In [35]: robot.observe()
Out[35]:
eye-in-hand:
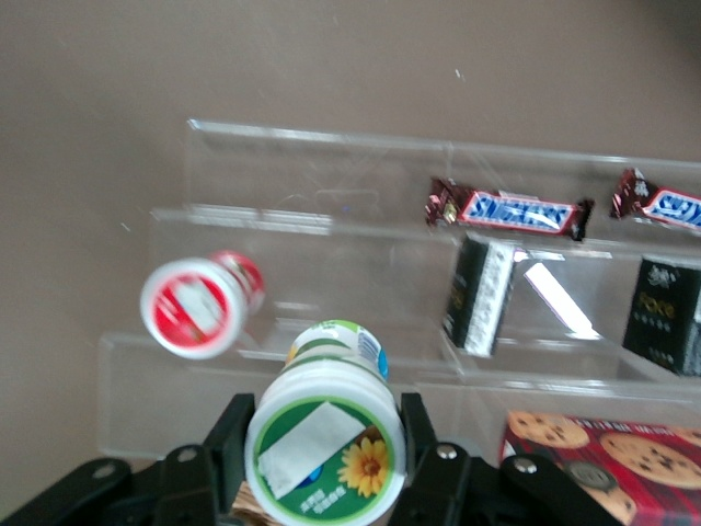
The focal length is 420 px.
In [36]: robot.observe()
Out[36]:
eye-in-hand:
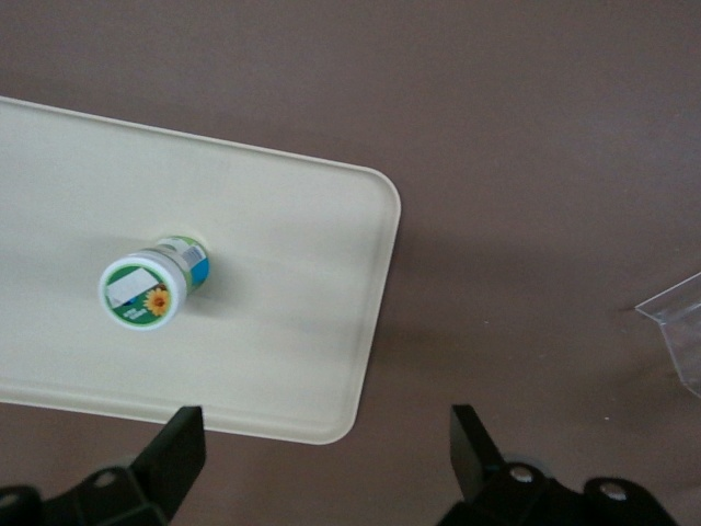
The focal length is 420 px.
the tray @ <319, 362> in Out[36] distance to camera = 40 cm
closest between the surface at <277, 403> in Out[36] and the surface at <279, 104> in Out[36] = the surface at <279, 104> in Out[36]
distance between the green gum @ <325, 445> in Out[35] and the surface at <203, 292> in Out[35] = 14 cm
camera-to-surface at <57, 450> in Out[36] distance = 41 cm
